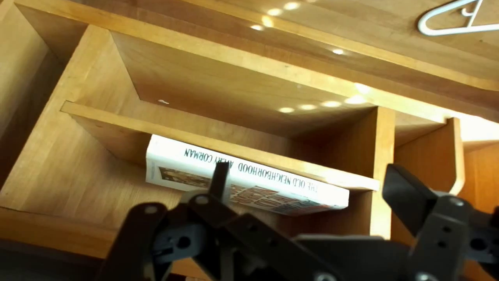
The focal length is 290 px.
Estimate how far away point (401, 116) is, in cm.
28.5
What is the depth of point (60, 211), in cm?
25.0
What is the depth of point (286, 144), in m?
0.398
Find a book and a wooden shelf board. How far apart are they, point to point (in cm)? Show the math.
Book: at (271, 189), depth ~ 25.1 cm
Wooden shelf board: at (122, 133), depth ~ 24.2 cm
Offset in the image plane ~ 13.6 cm
Depth offset = 25.1 - 24.2 = 0.9 cm
Total distance = sqrt(offset in the image plane**2 + depth offset**2) = sqrt(13.6**2 + 0.9**2) = 13.6 cm
